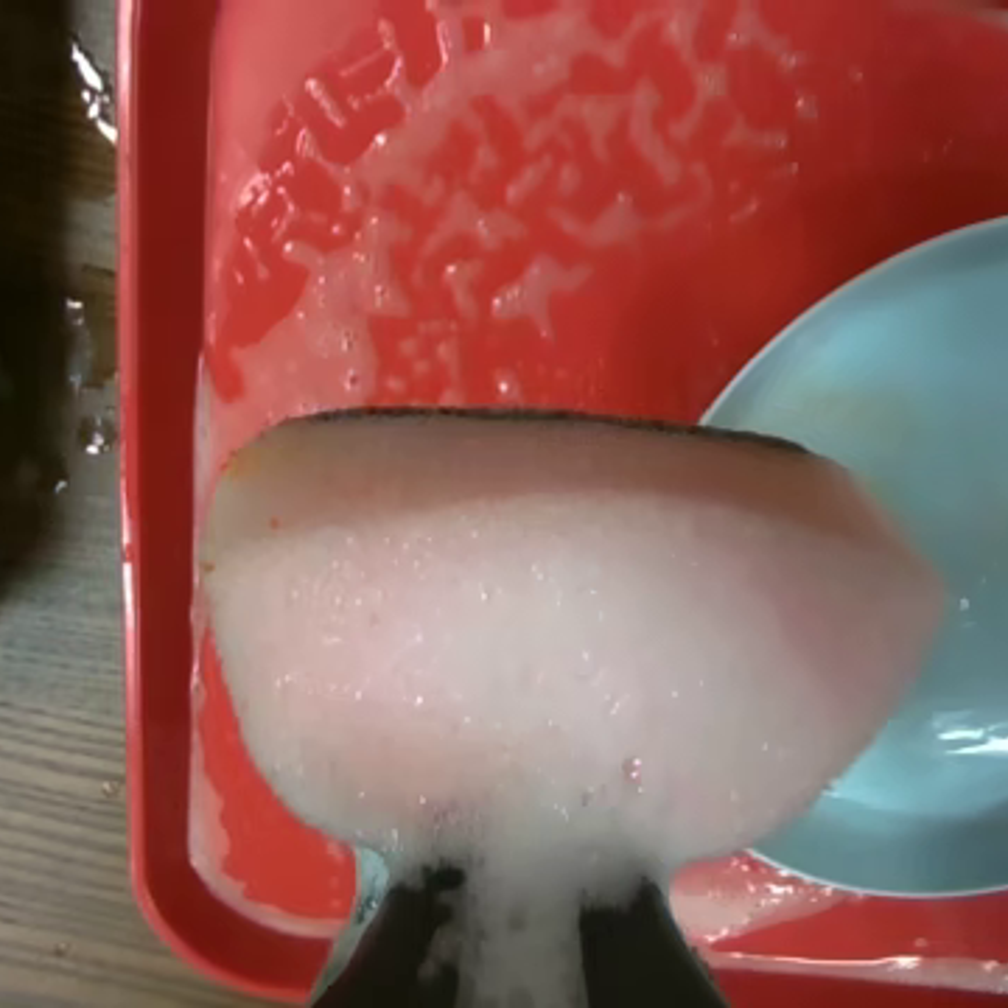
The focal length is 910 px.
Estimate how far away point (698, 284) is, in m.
0.203
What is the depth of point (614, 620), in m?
0.076
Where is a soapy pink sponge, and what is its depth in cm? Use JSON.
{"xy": [558, 645], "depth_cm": 7.6}
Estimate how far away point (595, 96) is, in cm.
18.7
